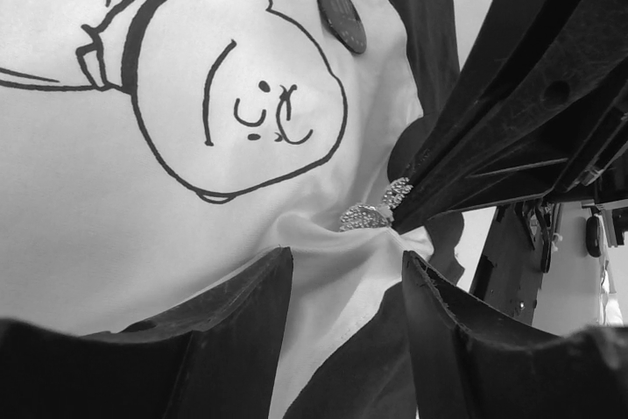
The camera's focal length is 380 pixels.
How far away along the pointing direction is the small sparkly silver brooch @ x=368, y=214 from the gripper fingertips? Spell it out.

Four centimetres

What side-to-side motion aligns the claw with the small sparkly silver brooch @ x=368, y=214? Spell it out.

Right by one centimetre

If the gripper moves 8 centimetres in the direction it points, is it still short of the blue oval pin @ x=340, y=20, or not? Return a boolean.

True

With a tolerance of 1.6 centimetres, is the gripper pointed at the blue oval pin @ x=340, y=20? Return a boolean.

False

